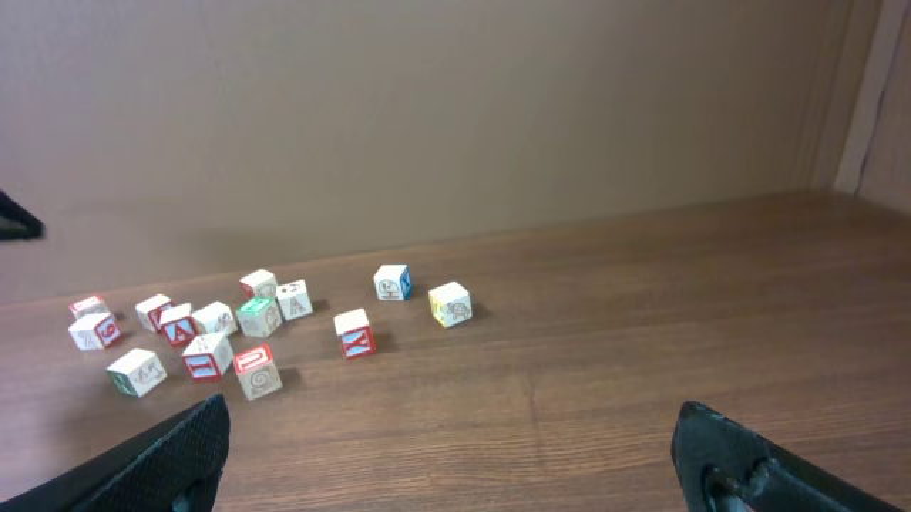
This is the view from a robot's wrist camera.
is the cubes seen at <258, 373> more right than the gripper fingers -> No
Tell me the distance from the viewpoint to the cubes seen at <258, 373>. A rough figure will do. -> Roughly 391 mm.
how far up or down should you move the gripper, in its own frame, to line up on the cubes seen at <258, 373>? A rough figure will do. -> 183 mm down.
